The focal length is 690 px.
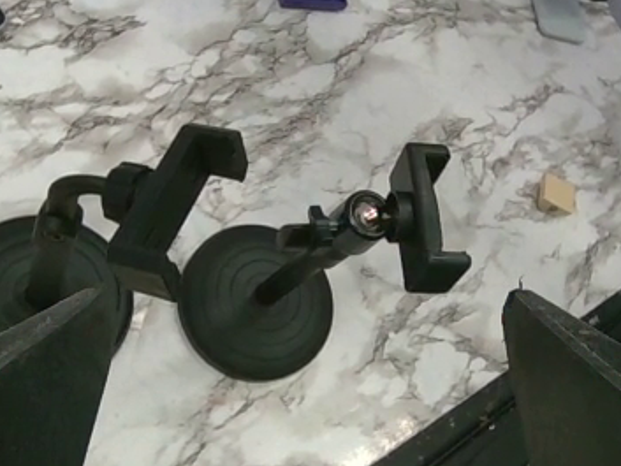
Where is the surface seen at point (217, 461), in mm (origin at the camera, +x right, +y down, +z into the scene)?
(-60, 147, 449)

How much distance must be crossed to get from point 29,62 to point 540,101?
0.482 meters

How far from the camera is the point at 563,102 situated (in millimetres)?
710

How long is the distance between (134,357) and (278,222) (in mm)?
148

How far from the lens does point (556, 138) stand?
27.03 inches

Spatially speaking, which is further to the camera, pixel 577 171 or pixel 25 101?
pixel 577 171

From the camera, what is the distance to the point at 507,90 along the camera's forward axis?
2.238ft

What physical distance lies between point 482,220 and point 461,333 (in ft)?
0.360

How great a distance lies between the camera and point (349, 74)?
60.7 centimetres

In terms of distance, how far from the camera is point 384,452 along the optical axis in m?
0.496

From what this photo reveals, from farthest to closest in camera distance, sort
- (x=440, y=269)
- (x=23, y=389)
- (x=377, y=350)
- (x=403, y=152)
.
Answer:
(x=377, y=350) > (x=403, y=152) > (x=440, y=269) > (x=23, y=389)

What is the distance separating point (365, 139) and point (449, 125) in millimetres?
96

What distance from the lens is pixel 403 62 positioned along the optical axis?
63.9 cm

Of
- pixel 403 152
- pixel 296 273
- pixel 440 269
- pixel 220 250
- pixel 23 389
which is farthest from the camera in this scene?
pixel 220 250

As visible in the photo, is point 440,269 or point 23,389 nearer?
point 23,389

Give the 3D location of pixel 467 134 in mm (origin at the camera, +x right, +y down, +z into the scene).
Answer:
(147, -92, 639)

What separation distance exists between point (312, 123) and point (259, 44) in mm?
82

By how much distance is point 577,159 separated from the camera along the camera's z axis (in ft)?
2.257

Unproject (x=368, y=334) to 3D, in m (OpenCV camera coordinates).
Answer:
(0.044, 0.077, 0.524)

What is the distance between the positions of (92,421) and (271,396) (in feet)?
1.140

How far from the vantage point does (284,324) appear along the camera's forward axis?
48.6 centimetres

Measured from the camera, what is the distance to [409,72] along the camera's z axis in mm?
636
